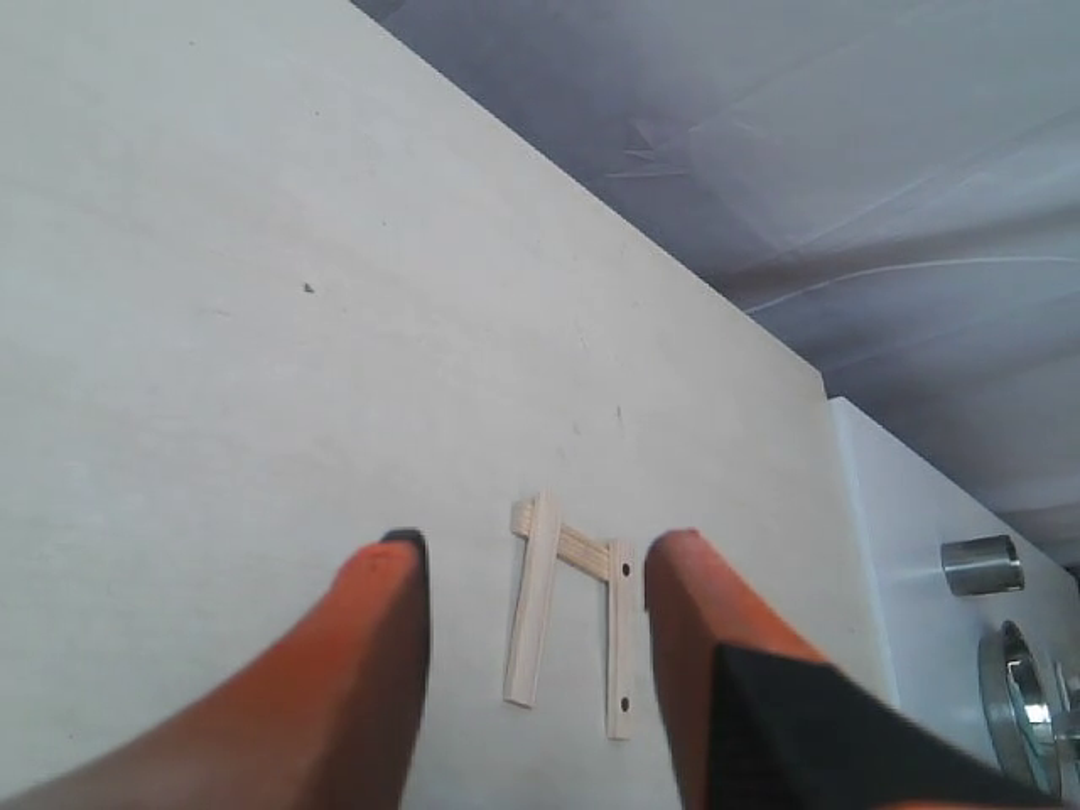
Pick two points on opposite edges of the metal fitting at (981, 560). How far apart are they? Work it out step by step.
Real span ≈ 7.2 cm
Edge pixels: (978, 539), (986, 594)
Span in the image = sqrt((986 - 978)^2 + (594 - 539)^2) = 56 px
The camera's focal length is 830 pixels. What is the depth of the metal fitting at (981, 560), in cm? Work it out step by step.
Distance from the camera = focal length * real span / span in the image = 830 * 7.2 / 56 = 106.7 cm
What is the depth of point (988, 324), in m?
1.05
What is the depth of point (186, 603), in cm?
30.3
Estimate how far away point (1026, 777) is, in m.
1.05
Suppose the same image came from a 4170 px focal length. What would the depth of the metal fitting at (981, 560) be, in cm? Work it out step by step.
Distance from the camera = focal length * real span / span in the image = 4170 * 7.2 / 56 = 536.1 cm
